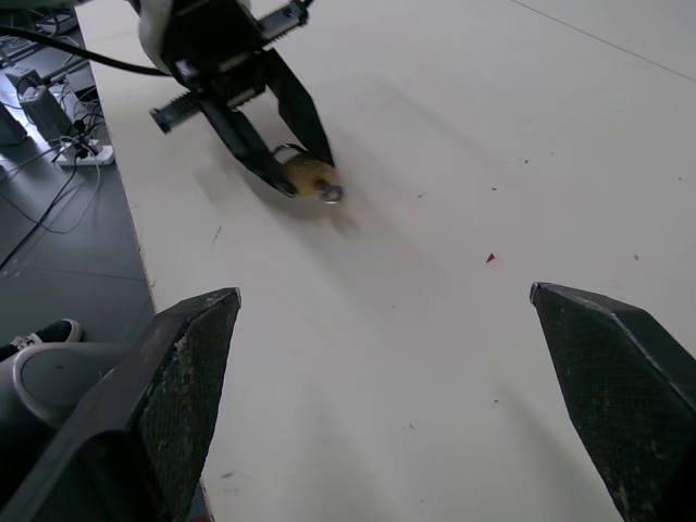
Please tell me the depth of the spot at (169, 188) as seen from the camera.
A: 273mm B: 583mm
A: 273mm
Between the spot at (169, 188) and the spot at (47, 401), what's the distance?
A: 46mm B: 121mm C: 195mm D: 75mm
C: 195mm
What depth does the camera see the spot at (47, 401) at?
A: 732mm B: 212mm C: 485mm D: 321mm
D: 321mm
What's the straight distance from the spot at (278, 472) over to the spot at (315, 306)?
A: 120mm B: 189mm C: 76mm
C: 76mm
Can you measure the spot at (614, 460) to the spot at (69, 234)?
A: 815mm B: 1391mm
B: 1391mm
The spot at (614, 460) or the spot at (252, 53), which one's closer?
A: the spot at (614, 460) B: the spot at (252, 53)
A: the spot at (614, 460)
